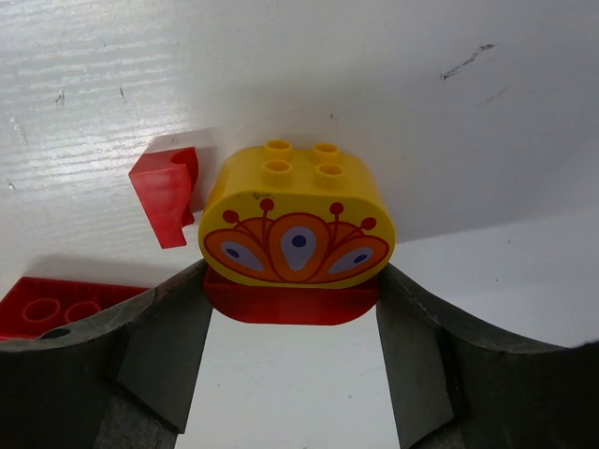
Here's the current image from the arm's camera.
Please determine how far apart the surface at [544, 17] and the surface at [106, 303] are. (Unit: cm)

19.7

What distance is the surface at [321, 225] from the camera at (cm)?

11.2

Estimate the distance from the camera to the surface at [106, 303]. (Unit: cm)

16.1

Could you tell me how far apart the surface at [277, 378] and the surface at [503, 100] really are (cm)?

18.0

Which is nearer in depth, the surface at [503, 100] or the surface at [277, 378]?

surface at [503, 100]

